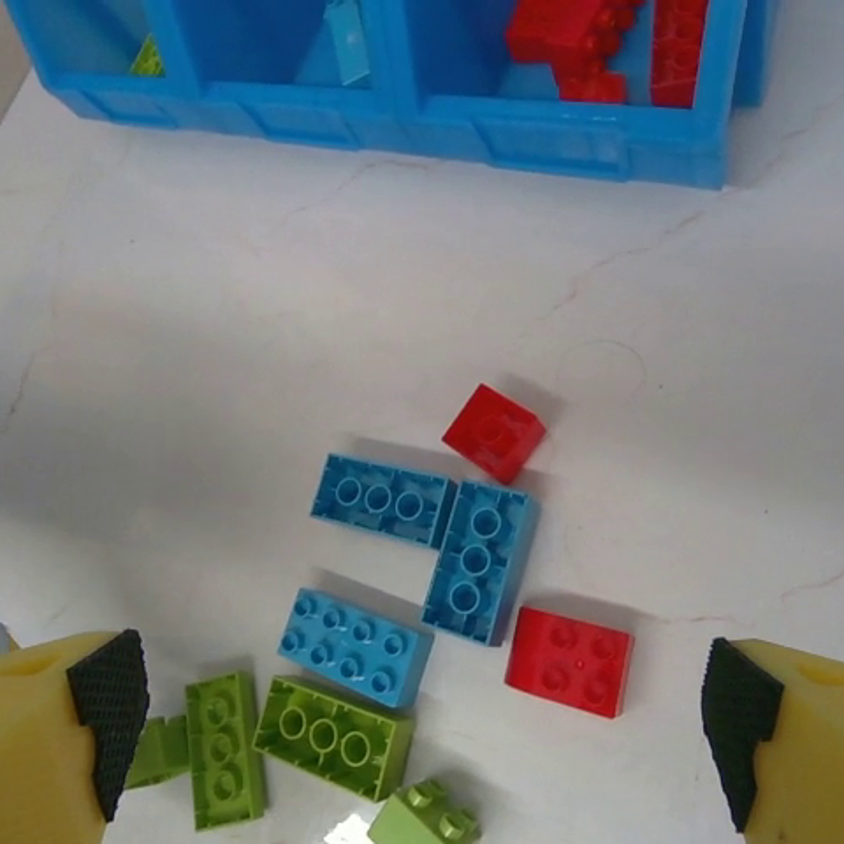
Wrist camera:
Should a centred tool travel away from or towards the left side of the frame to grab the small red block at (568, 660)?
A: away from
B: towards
A
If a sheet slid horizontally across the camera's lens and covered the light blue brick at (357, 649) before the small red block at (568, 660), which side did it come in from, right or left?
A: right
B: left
B
